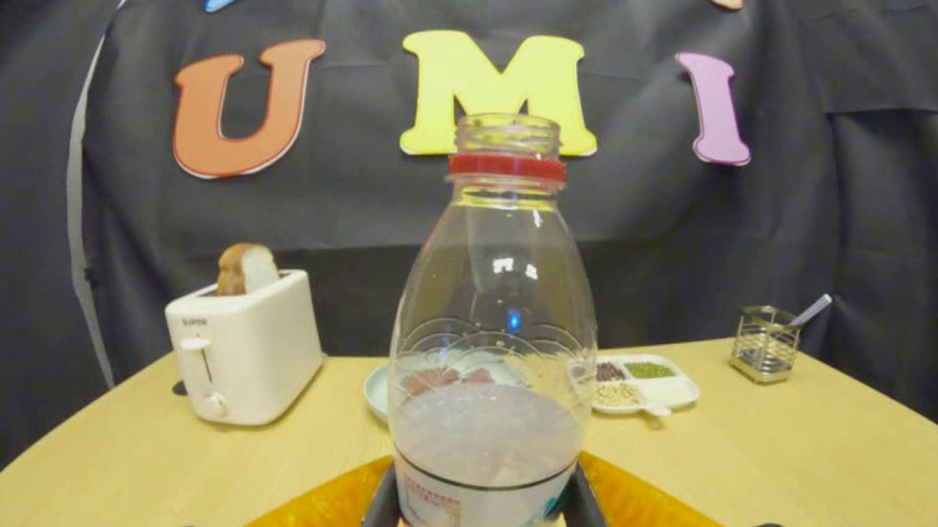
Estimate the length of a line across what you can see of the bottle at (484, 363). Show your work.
Actual span ≈ 5.4 cm
Edge pixels: (391, 358), (594, 371)
Apparent span = √((594 − 391)² + (371 − 358)²) = 203 px
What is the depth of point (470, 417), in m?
0.097
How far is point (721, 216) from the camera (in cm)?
71.1
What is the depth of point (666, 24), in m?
0.628
